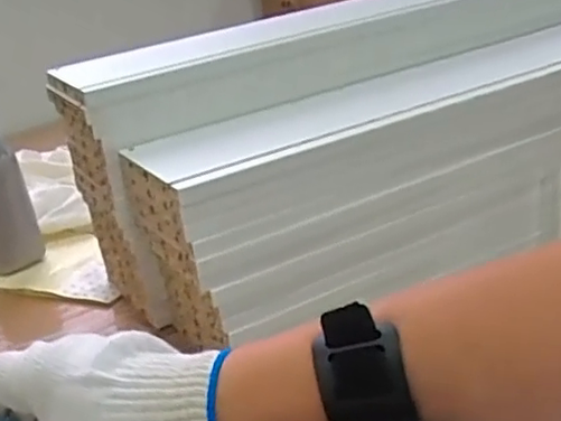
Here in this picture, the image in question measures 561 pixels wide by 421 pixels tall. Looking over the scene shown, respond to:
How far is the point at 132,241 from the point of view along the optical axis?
57.1 centimetres

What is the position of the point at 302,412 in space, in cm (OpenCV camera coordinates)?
(0.9, 8.5, 30.5)

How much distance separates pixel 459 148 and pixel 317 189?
0.130 m

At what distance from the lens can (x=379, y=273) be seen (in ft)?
1.787

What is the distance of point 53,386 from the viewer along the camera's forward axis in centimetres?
31.6

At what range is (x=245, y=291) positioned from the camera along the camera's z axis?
492 millimetres

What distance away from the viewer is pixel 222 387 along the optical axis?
1.012ft

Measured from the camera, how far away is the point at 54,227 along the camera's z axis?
786 millimetres

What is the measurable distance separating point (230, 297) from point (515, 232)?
281 millimetres

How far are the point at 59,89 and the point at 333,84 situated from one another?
0.755 ft

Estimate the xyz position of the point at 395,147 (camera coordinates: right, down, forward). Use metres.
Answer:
(0.083, -0.046, 0.532)

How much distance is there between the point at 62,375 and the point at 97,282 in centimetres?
38.4

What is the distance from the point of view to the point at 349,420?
0.297 meters

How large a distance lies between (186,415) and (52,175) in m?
0.630

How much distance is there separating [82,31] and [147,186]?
3.590 ft

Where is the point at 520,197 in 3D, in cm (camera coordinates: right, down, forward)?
(20.0, -1.1, 62.2)

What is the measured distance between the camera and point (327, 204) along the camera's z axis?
1.678 ft

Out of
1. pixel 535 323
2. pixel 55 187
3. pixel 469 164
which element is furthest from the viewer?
pixel 55 187

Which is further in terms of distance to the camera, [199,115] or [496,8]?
[496,8]

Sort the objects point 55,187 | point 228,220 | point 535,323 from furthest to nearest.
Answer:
point 55,187
point 228,220
point 535,323

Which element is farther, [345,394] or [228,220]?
[228,220]

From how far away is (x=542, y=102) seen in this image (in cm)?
59.0

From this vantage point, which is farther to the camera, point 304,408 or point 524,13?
point 524,13
